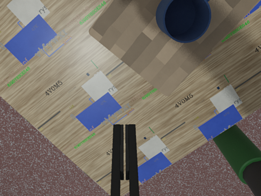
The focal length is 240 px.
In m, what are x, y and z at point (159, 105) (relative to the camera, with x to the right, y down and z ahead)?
(0.066, 0.016, 0.548)

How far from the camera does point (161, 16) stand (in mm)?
410

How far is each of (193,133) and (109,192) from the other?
276 mm

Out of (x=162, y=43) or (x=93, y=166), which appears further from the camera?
(x=93, y=166)

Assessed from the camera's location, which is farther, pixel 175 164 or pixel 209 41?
pixel 175 164

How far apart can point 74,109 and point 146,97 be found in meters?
0.165

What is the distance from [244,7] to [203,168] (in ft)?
4.469

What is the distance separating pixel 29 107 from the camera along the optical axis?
20.98 inches

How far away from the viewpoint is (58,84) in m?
0.516

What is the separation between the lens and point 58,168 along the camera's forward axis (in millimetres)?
1566

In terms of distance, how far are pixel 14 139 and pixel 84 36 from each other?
1.226 metres

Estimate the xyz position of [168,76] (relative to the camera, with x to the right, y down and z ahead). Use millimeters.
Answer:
(83, -47, 521)

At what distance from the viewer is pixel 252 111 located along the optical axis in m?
0.566

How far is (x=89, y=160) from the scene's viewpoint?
1.958 feet

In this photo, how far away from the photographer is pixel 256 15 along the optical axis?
1.580 ft

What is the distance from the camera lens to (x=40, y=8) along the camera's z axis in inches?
17.93

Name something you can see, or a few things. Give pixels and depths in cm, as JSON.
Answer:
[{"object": "mug", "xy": [183, 19], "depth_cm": 47.2}]

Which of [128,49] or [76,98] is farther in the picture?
[76,98]
